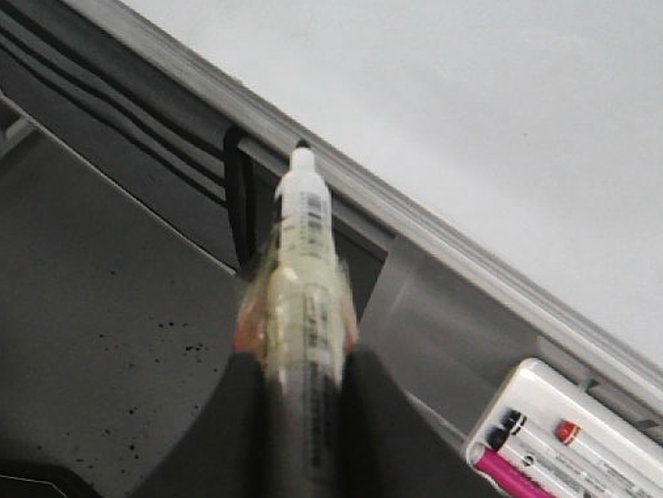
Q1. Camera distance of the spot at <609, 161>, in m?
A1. 0.265 metres from the camera.

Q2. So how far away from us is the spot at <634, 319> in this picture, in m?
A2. Roughly 0.287 metres.

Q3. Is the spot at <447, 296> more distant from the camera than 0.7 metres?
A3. nope

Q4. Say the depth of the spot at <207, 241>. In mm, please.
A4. Close to 674 millimetres.

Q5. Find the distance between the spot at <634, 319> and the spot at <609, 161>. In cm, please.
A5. Close to 7.2 centimetres.

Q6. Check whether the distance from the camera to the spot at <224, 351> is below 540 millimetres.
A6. nope

